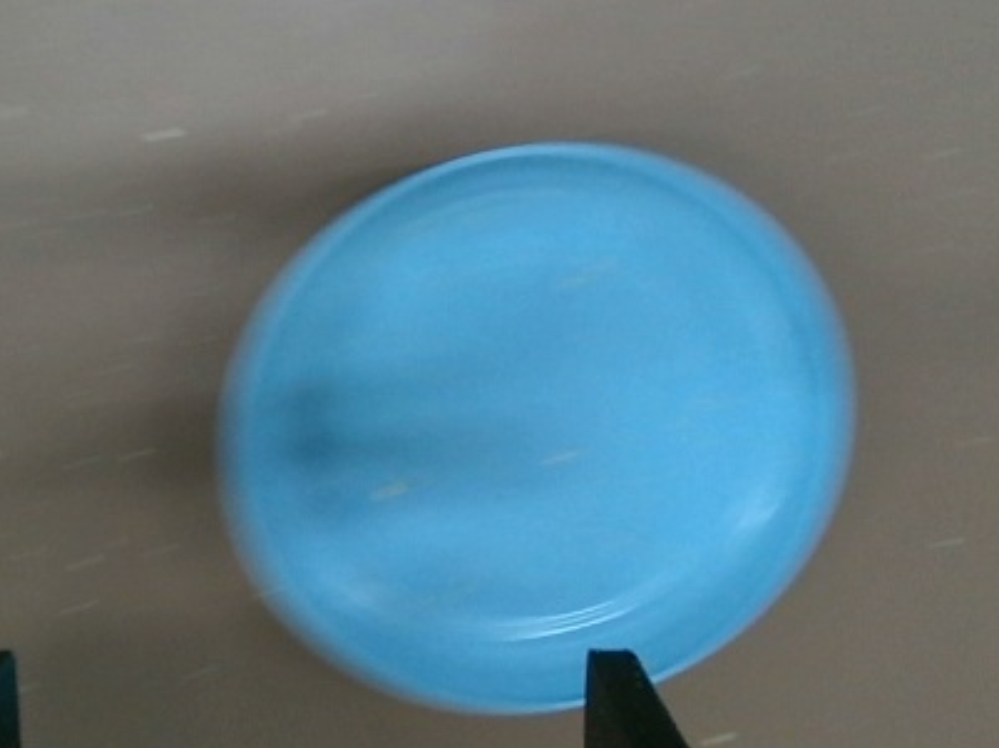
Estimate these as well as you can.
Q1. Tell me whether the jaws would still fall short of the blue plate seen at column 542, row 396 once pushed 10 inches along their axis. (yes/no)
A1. No

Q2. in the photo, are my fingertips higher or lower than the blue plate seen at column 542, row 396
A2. Lower

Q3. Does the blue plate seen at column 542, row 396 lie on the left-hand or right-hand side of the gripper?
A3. Right

